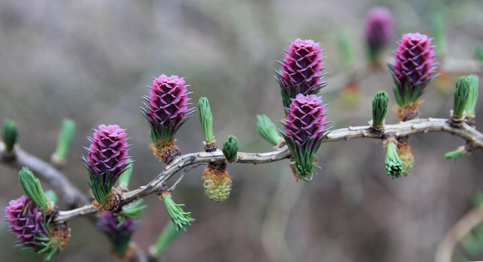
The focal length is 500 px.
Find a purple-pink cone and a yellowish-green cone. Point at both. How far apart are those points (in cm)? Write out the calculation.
Purple-pink cone: at (413, 67), depth: about 15.1 cm
Yellowish-green cone: at (217, 182), depth: about 13.8 cm
Gap across the image: about 6.7 cm
Depth gap = 15.1 - 13.8 = 1.3 cm
Total distance = sqrt(gap across the image^2 + depth gap^2) = sqrt(6.7^2 + 1.3^2) = 6.8 cm
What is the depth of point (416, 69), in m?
0.15
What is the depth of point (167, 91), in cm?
13.2
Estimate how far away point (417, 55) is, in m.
0.15
